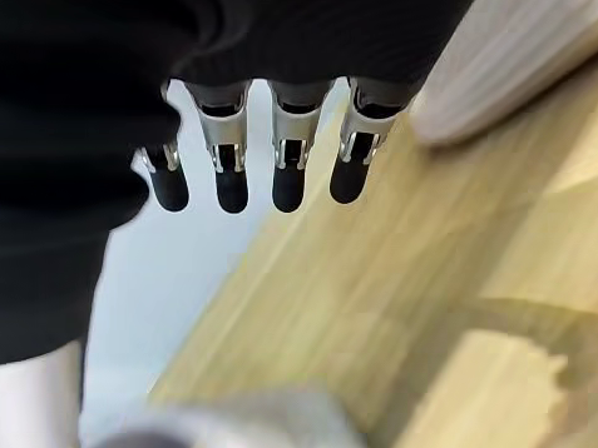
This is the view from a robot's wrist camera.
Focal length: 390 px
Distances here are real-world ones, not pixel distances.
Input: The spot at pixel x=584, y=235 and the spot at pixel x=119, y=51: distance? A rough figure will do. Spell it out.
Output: one hundred sixty-five millimetres
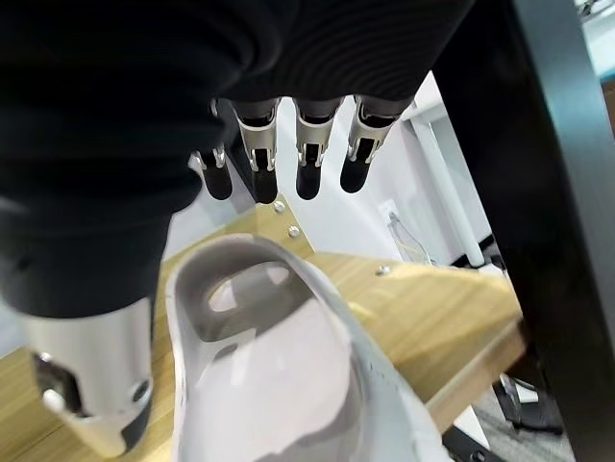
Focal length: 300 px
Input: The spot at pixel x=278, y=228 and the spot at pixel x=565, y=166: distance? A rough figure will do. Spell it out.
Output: three hundred sixty-one millimetres
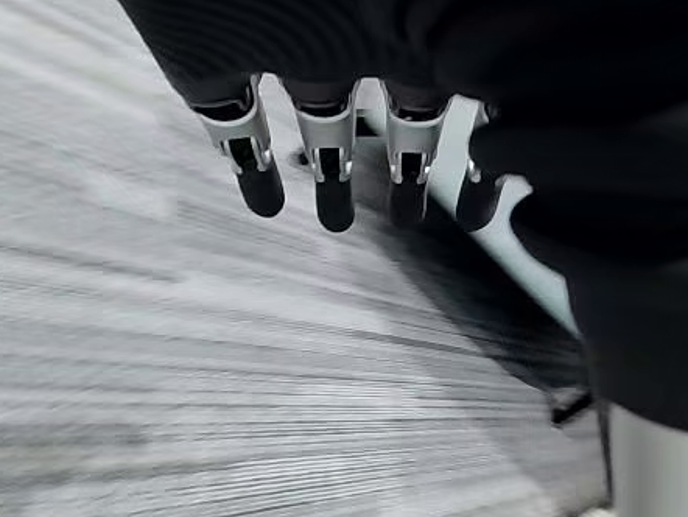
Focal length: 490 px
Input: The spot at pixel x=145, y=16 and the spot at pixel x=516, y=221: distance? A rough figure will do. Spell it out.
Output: seventy millimetres
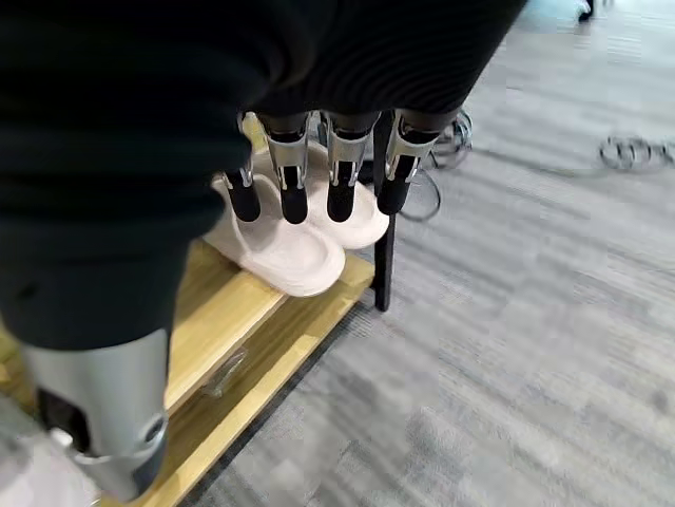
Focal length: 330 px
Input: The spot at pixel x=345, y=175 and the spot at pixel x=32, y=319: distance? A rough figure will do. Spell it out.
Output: one hundred thirty-seven millimetres
